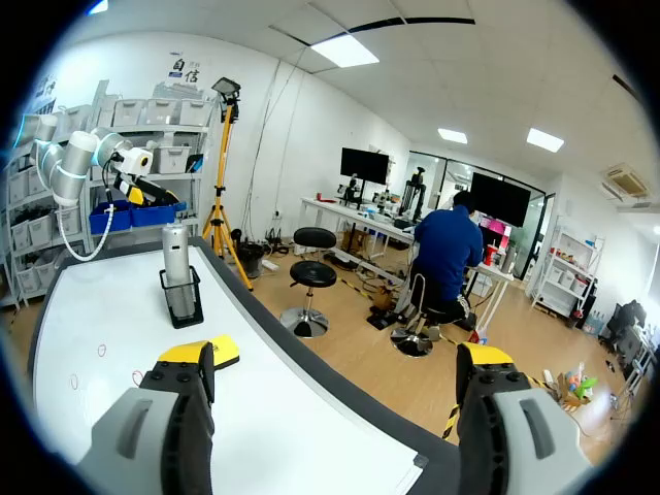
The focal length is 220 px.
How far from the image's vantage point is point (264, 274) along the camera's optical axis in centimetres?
220.3

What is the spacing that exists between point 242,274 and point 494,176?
578.3 cm

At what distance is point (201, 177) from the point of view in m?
1.588

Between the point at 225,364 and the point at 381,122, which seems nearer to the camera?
the point at 225,364

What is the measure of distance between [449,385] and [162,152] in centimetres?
279.1

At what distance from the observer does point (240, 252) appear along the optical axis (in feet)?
6.287

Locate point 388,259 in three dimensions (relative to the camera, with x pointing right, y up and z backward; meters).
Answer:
(0.873, -0.111, -3.529)

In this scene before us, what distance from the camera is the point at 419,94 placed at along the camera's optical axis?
2.437m

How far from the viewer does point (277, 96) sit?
2.284 m

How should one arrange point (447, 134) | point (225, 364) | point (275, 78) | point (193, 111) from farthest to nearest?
point (447, 134), point (275, 78), point (193, 111), point (225, 364)

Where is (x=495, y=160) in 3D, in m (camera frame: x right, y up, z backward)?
(3.940, 2.271, -3.921)

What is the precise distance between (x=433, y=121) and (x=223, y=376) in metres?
4.546

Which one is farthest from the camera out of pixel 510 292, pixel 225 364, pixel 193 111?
pixel 510 292

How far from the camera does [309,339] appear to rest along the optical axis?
4.853 ft

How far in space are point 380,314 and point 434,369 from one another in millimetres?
723

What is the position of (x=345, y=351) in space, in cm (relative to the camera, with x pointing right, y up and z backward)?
(7.5, -69.8, -143.1)

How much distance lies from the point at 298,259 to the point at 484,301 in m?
2.517

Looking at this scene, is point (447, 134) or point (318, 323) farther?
point (447, 134)

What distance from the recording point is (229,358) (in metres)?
0.296

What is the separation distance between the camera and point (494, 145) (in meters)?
3.144

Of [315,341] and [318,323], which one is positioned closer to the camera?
[315,341]

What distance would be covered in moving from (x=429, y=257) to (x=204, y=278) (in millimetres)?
1275

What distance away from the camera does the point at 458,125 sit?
3.036m
